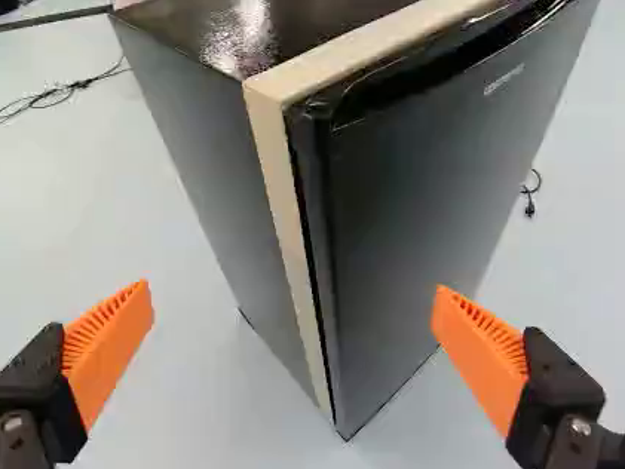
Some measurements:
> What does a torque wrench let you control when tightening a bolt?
How much torque is applied
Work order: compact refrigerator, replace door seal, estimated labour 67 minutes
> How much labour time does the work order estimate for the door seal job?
The work order estimates 67 minutes of labour.
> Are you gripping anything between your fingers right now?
No, the fingers are apart and nothing is held between them.
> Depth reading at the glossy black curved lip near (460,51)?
The depth is 28.9 centimeters.
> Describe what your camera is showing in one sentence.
A dark, boxy appliance that looks like a small fridge stands on a pale floor, with two ribbed orange gripper fingers in the foreground and some black cable lying about.
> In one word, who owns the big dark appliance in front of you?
Unknown
